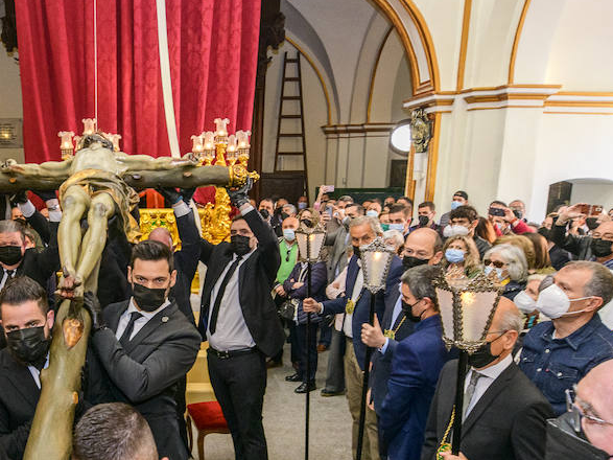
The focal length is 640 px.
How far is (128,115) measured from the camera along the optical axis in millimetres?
9897

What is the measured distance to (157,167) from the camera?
395 cm

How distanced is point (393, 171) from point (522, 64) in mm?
7922

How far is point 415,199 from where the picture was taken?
41.0ft

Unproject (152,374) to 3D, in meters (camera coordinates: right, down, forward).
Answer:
(-0.72, 0.68, 2.88)

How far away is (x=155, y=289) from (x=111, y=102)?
740 cm

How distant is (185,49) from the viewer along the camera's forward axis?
33.9 feet

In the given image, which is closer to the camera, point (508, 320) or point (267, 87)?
point (508, 320)

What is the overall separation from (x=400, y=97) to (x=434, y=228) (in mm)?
16359

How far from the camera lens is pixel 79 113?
32.3 ft

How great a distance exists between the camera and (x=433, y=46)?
11574 mm

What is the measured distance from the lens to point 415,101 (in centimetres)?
1223

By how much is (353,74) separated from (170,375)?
1568 cm

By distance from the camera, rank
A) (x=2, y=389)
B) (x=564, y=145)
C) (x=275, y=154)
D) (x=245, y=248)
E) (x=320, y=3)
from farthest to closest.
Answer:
(x=275, y=154), (x=320, y=3), (x=564, y=145), (x=245, y=248), (x=2, y=389)

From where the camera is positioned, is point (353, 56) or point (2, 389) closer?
point (2, 389)

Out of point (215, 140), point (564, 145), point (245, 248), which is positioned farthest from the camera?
point (564, 145)

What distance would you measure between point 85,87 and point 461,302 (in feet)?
28.3

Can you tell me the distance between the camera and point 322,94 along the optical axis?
65.5 ft

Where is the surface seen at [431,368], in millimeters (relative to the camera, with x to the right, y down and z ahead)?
(633, 752, 3607)

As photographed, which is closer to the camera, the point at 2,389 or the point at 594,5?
the point at 2,389

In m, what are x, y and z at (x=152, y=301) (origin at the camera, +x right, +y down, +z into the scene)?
(-0.78, 0.36, 3.15)

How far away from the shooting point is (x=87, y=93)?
983 centimetres

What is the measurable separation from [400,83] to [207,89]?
11.3 metres
